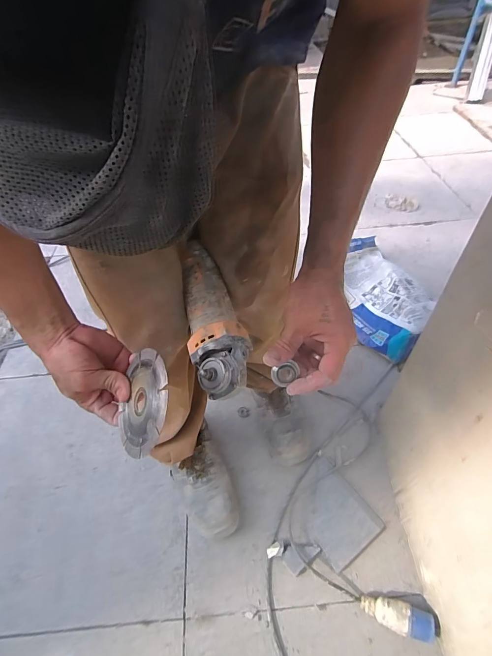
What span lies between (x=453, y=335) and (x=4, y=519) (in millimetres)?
989

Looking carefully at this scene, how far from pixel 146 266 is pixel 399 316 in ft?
2.599

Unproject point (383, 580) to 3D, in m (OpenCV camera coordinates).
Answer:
(0.262, 0.482, 0.649)

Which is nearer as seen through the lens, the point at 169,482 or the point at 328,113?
the point at 328,113

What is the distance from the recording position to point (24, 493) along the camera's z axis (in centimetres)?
80.3

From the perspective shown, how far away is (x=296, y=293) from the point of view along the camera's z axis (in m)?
0.331

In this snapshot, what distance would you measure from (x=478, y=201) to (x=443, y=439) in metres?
1.511

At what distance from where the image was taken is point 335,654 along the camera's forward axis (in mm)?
591

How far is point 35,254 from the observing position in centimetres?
35.4

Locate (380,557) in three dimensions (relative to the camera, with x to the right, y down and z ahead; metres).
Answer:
(0.267, 0.457, 0.673)

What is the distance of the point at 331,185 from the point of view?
13.41 inches

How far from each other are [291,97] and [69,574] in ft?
3.075

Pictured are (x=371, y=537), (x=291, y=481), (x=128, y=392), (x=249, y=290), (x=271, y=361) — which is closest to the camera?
(x=271, y=361)

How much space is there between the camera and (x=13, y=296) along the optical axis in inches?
13.39

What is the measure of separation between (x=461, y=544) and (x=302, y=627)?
0.330 m

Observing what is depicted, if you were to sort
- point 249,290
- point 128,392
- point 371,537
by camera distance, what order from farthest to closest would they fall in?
point 371,537 → point 249,290 → point 128,392

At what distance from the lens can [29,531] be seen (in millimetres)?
748

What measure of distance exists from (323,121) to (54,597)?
935 mm

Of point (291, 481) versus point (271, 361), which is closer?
point (271, 361)

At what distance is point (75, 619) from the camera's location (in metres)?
0.647

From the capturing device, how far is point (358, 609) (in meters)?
0.629

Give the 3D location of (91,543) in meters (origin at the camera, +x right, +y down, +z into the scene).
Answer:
(-0.334, 0.464, 0.732)

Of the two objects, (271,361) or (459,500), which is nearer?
(271,361)
